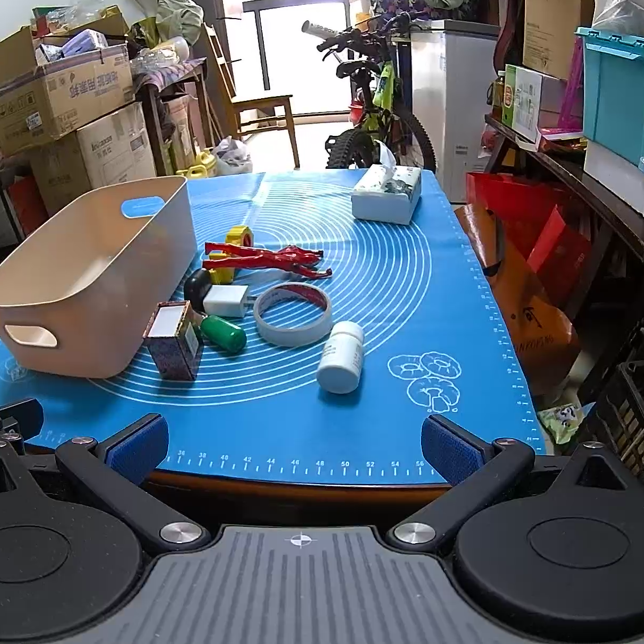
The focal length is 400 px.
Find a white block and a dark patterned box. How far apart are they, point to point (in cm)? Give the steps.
White block: pixel (226, 300), depth ≈ 43.5 cm
Dark patterned box: pixel (173, 342), depth ≈ 34.7 cm
Difference across the image ≈ 5.4 cm
Depth difference = 43.5 − 34.7 = 8.8 cm
Straight-line distance = √(difference across the image² + depth difference²) = √(5.4² + 8.8²) = 10.3 cm
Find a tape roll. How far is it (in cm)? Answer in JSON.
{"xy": [293, 314], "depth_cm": 44.1}
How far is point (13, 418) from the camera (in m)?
0.14
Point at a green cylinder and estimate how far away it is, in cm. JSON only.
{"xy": [224, 334], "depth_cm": 39.8}
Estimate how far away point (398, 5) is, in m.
1.56
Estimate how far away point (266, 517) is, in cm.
30.6
